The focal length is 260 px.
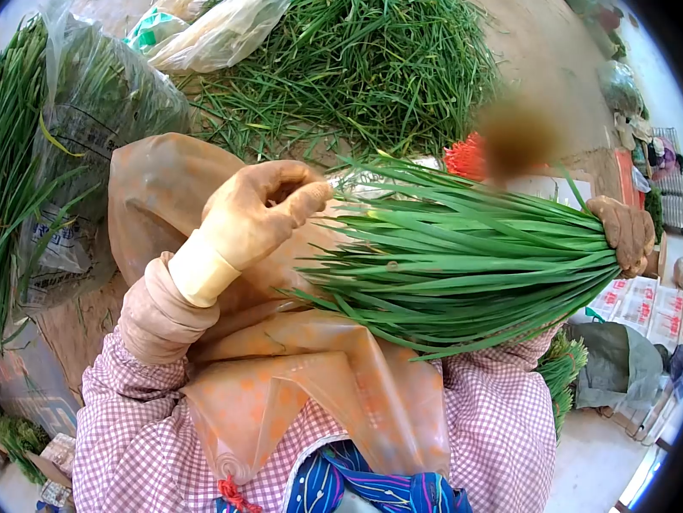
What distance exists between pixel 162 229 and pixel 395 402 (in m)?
0.25

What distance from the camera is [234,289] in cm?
27.6

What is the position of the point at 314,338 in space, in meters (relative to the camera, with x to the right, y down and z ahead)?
(-0.023, 0.073, 0.225)

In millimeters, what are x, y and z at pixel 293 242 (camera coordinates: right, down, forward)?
(-66, -19, 356)

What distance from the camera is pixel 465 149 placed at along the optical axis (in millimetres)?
568

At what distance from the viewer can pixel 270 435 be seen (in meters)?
0.14

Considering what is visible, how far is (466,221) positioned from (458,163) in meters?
0.46

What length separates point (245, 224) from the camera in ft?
0.56

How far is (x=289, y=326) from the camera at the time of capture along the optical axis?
223 millimetres

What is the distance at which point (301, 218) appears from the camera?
19.5 centimetres

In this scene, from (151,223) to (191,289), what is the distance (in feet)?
0.32

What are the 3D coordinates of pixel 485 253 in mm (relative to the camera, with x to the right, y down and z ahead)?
(106, -2, 171)

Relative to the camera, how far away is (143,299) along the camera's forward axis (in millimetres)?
157

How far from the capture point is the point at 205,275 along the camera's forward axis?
16.2 cm

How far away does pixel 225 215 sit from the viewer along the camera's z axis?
0.17 m

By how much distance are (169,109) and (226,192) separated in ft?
1.34
